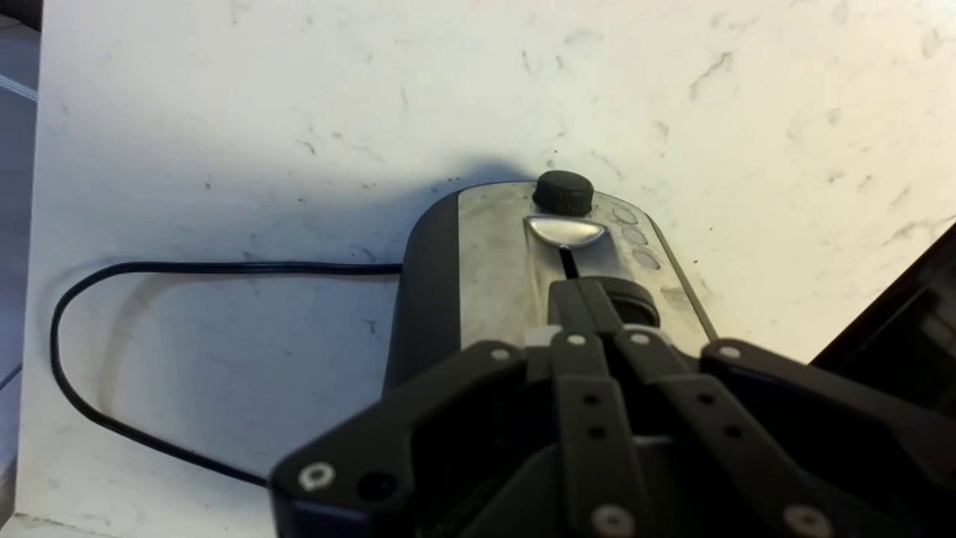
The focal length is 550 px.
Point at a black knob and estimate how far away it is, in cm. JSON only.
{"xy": [564, 193], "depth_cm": 25.0}
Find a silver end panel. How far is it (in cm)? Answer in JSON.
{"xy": [497, 276], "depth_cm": 20.9}
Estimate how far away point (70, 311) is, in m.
0.345
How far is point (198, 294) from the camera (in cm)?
33.8
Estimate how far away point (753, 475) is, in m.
0.077
